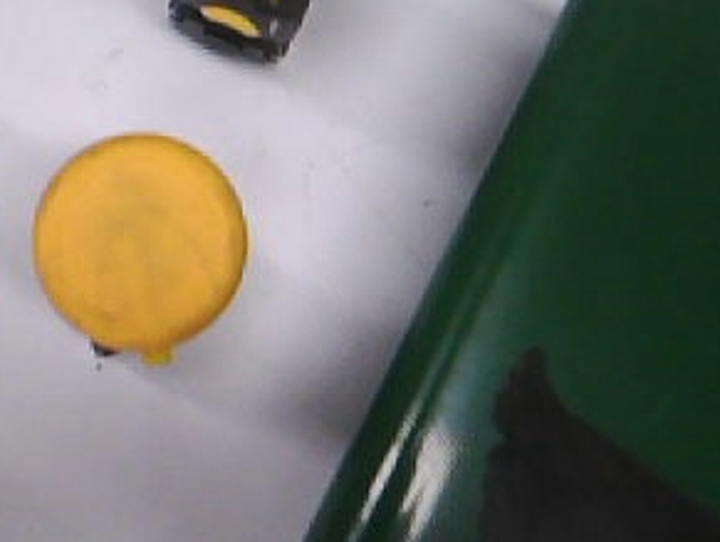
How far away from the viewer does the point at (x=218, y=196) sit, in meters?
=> 0.213 meters
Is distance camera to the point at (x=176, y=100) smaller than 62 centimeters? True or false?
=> true
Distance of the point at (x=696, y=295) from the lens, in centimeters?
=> 23.6 centimeters
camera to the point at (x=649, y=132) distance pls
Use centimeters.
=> 23.7 centimeters
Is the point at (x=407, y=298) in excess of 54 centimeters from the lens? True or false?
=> false
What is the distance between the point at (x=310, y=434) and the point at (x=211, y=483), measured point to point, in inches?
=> 1.0 inches
